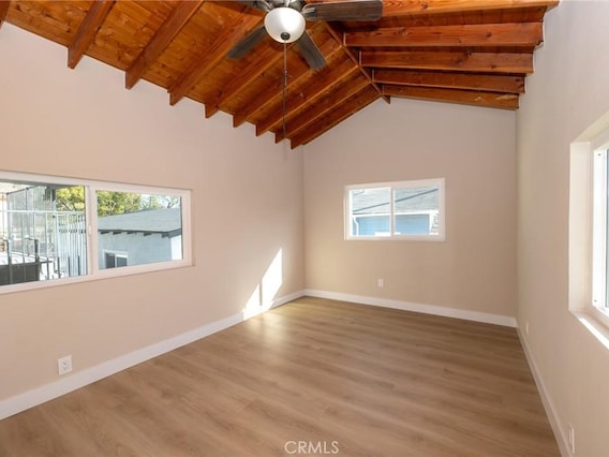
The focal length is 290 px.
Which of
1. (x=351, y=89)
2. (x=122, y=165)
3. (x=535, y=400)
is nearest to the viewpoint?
(x=535, y=400)

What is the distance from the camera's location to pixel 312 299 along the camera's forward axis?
531 cm

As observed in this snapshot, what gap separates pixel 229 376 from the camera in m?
2.77

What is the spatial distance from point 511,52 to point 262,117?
122 inches

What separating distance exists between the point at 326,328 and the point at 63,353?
8.88 feet

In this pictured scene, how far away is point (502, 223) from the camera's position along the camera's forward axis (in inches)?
150

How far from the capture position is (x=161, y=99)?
3.30 m

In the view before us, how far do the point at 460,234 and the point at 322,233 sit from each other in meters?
2.28

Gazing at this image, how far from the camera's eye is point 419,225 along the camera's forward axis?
4.46 m

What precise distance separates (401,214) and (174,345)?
3.62m

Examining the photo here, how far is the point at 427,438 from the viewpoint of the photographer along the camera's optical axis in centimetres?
192

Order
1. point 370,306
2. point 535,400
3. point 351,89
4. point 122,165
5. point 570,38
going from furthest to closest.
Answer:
point 370,306 > point 351,89 > point 122,165 > point 535,400 > point 570,38

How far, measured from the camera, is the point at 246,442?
1.95 metres

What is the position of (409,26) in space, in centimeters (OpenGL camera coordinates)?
(97, 188, -270)

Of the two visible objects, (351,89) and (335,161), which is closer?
(351,89)

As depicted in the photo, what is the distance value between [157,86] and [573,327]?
13.5 ft

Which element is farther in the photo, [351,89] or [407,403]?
[351,89]

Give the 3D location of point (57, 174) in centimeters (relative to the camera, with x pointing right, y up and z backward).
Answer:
(-207, 45, -252)

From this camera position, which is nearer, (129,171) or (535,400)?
(535,400)

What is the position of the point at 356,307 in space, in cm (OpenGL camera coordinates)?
(86, -129, -479)

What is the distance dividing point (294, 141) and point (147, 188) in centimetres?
271

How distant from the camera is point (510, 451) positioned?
1.77m

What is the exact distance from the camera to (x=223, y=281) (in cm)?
403
